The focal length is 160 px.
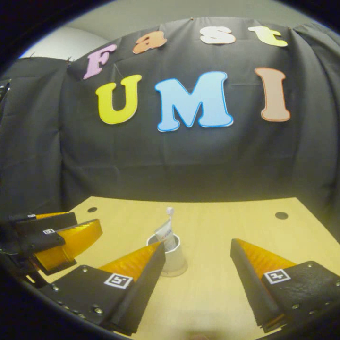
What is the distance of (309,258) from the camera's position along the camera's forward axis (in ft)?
0.660

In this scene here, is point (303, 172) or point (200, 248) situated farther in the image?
point (303, 172)

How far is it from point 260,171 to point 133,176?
2.098ft

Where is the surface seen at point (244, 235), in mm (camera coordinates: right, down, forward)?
(212, 214, 375)

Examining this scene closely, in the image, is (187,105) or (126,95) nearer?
(187,105)

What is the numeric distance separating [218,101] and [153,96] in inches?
12.53

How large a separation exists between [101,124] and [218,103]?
0.652 m

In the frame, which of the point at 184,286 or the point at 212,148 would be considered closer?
the point at 184,286

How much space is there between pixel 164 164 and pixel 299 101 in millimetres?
731

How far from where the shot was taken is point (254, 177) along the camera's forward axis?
60.0 cm

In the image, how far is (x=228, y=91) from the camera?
54.8cm

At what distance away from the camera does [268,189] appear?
59.1 cm

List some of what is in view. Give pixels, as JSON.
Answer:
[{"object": "thin clear round coaster", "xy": [177, 271]}, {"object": "white toothpaste tube", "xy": [165, 231]}]

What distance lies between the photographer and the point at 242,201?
0.639m

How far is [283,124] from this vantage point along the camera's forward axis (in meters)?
0.502

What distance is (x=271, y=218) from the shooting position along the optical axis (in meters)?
0.428

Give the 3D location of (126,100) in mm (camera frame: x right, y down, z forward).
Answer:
(-246, -434, 749)

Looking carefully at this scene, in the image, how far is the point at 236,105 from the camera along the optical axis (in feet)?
1.802
